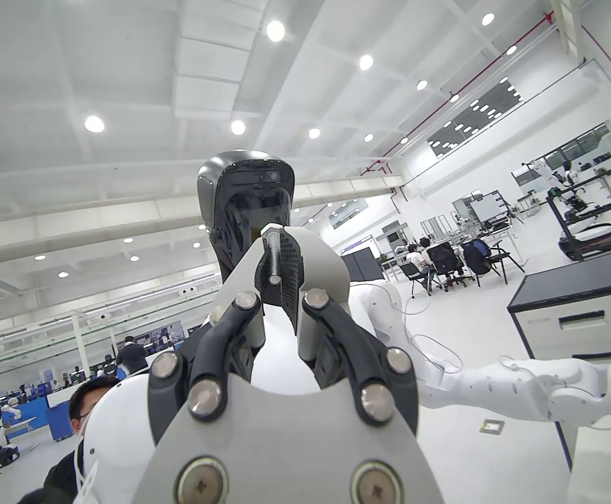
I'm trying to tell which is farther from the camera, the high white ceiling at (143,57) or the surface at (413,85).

the surface at (413,85)

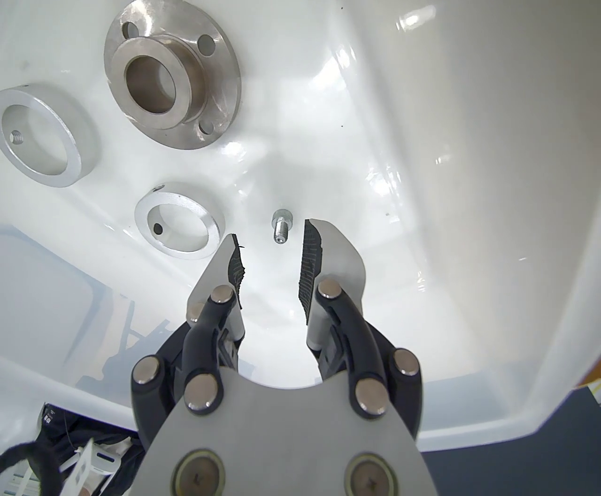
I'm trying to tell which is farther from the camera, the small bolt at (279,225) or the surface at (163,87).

the small bolt at (279,225)

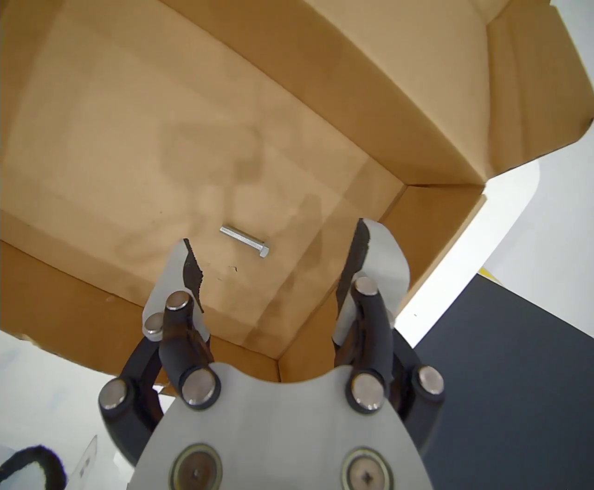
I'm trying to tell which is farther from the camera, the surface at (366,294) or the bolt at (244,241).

the bolt at (244,241)

